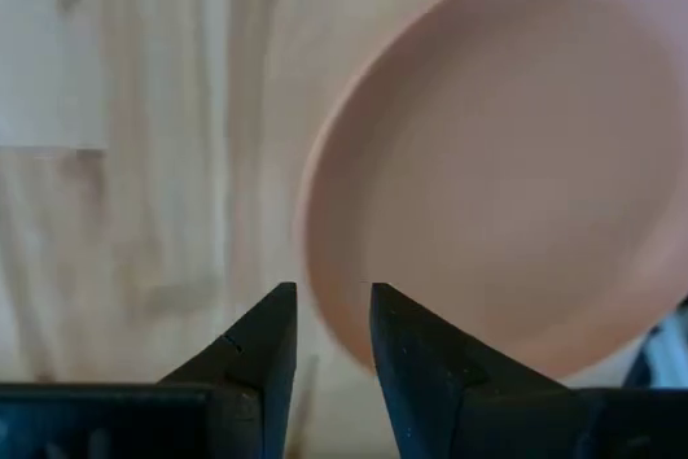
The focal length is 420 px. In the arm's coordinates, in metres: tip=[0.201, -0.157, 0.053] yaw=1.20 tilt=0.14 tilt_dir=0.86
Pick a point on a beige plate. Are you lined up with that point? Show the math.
Beige plate: pixel (507, 192)
Going straight down, the gripper lands at: (308, 223)
Gap right in the picture ≈ 0.091 m
Gap up in the picture ≈ 0.004 m
Picture right, in the arm's axes = (cos(yaw), sin(yaw)) = (cos(1.20), sin(1.20)) = (0.362, 0.932)
Picture up, in the arm's axes = (-sin(yaw), cos(yaw)) = (-0.932, 0.362)
Move = gap right · picture right + gap up · picture up = 0.091 · (0.362, 0.932) + 0.004 · (-0.932, 0.362) = (0.029, 0.086) m
Goal = tip + move = (0.201, -0.157) + (0.029, 0.086) = (0.230, -0.071) m
Distance to move = √(0.029² + 0.086²) = 0.091 m
Lined up (within 0.02 m)? 0.091 ≥ 0.02, so no
